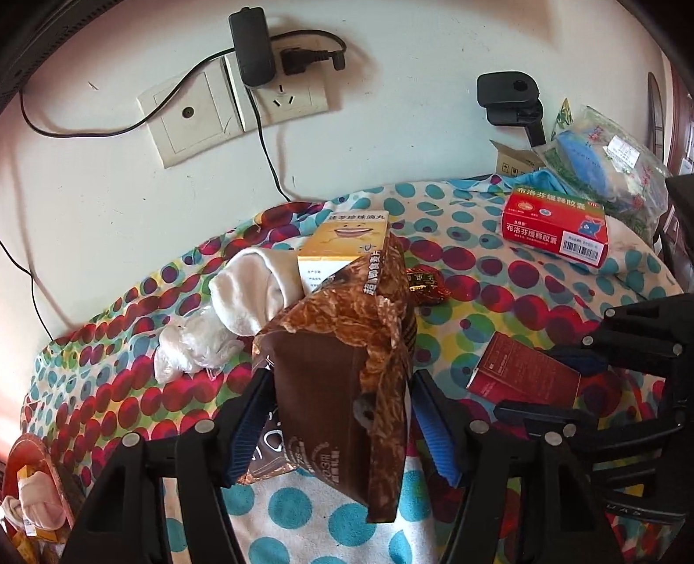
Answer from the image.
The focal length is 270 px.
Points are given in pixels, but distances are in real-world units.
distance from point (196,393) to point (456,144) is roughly 0.391 meters
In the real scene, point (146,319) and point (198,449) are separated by 0.226 meters, point to point.
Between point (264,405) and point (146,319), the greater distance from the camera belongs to point (146,319).
